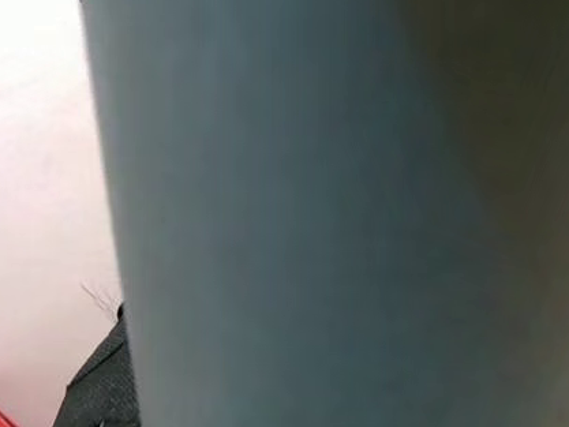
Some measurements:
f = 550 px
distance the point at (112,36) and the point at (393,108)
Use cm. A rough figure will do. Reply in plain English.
Around 3 centimeters, point to point.

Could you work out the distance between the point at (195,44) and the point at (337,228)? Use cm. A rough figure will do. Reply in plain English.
Looks like 2 centimeters.

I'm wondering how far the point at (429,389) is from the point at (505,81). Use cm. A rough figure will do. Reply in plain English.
I'd say 3 centimeters.

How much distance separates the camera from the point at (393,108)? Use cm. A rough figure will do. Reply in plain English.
Around 4 centimeters.

